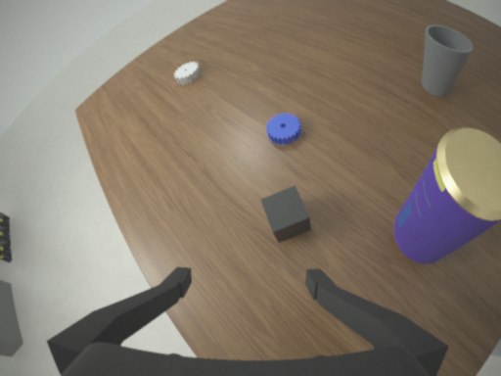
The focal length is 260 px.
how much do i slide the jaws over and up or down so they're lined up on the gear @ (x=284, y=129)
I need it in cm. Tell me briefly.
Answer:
Jog 4.1 centimeters to the right and 11.4 centimeters up.
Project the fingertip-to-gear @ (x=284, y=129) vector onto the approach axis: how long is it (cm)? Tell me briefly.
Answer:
Approximately 15.5 centimeters.
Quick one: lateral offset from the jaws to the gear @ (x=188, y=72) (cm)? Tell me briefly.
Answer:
Should be 10.5 centimeters to the left.
